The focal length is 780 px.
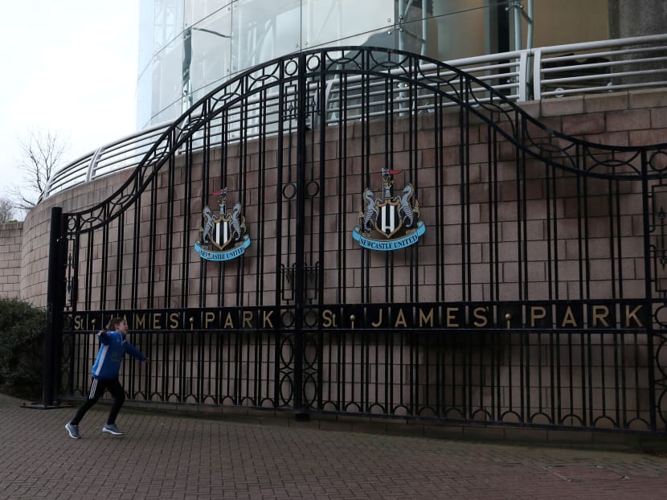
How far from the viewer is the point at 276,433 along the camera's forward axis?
28.8 feet

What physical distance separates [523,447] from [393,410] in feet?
4.60

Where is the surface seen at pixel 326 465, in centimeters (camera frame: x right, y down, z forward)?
(-6, 195, 707)

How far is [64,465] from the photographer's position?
704cm

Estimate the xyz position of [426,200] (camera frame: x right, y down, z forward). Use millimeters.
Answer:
(1052, -560, 8812)

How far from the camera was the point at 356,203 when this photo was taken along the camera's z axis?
9242mm

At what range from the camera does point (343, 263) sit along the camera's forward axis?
357 inches

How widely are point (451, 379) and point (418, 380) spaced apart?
0.36m

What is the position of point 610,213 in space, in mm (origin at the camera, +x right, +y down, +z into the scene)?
(2747, -363, 7719)

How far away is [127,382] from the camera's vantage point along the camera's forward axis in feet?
35.9

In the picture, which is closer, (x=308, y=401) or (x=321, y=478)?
(x=321, y=478)

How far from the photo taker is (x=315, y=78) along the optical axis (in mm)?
10219

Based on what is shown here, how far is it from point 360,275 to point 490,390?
1975 mm

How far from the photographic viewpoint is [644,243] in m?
7.61

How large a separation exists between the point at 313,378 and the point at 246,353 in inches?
41.7

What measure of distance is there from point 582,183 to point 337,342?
3.19m

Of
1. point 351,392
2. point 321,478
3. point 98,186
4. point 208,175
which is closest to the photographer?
point 321,478

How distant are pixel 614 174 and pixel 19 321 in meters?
8.94

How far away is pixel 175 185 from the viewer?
10.8m

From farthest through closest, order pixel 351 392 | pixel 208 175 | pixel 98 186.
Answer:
pixel 98 186 → pixel 208 175 → pixel 351 392

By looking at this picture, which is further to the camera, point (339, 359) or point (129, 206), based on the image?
point (129, 206)

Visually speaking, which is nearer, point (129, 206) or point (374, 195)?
point (374, 195)

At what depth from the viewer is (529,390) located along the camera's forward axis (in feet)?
25.6
